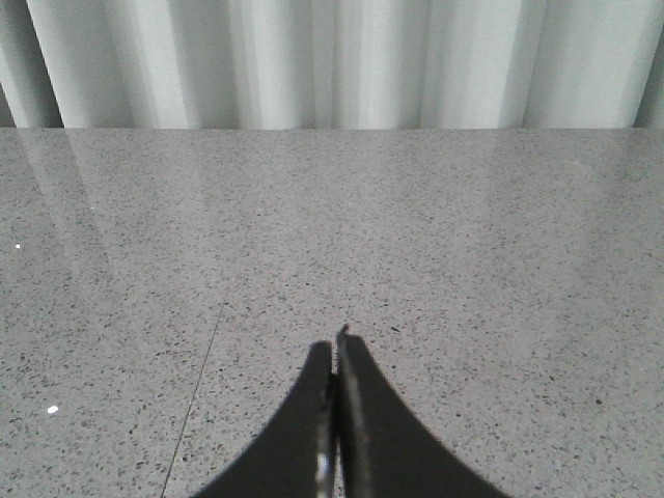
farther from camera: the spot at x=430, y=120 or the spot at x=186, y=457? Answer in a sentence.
Looking at the spot at x=430, y=120 and the spot at x=186, y=457, the one further back is the spot at x=430, y=120.

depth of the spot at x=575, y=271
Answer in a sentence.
Looking through the camera, the spot at x=575, y=271 is about 40.3 cm away.

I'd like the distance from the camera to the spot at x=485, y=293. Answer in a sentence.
The scene depth at the spot at x=485, y=293 is 38.2 cm.

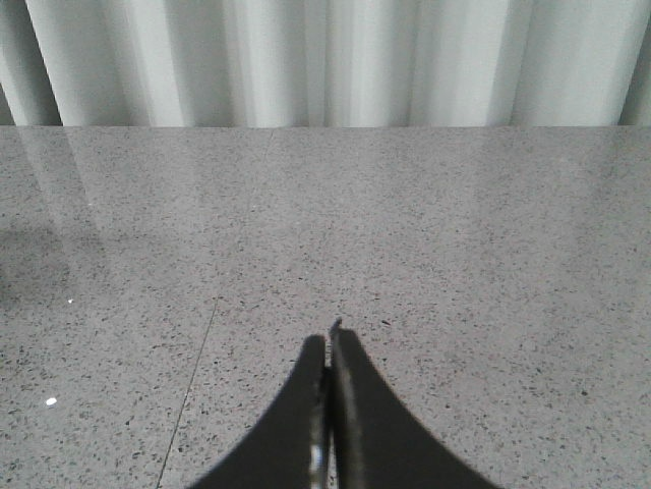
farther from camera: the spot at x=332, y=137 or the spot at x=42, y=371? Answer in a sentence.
Looking at the spot at x=332, y=137 and the spot at x=42, y=371, the one further back is the spot at x=332, y=137.

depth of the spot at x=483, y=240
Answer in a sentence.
Looking through the camera, the spot at x=483, y=240 is about 43.4 cm away.

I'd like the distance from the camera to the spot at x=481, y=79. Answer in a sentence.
The scene depth at the spot at x=481, y=79 is 62.1 cm.

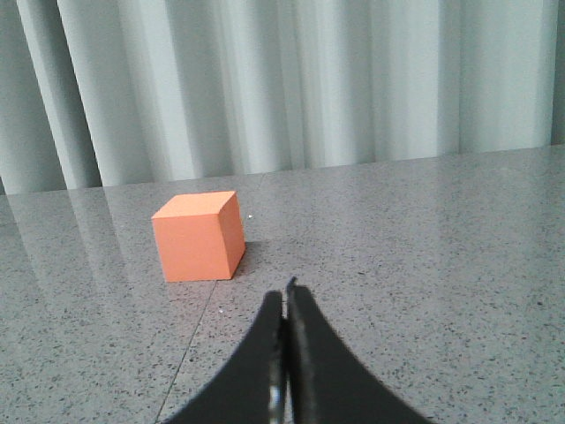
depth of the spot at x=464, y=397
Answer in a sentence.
Looking through the camera, the spot at x=464, y=397 is about 23.0 cm away.

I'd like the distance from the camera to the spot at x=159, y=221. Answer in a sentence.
The scene depth at the spot at x=159, y=221 is 37.0 cm.

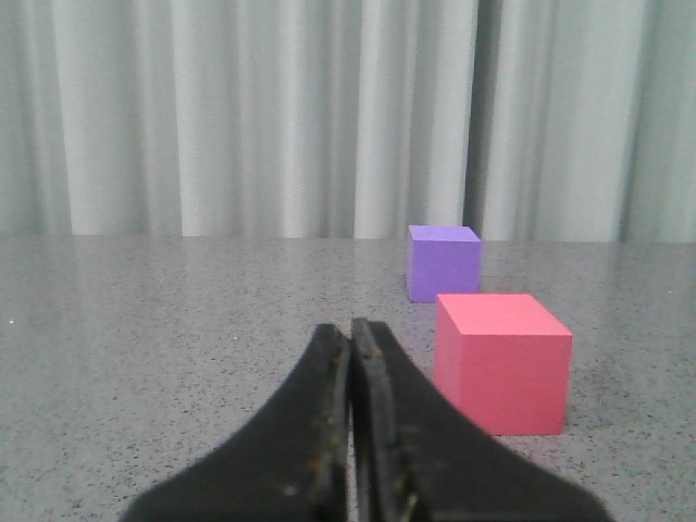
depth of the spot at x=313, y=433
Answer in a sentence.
Looking through the camera, the spot at x=313, y=433 is about 7.3 cm away.

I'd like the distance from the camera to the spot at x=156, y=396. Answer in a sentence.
The scene depth at the spot at x=156, y=396 is 33.2 cm.

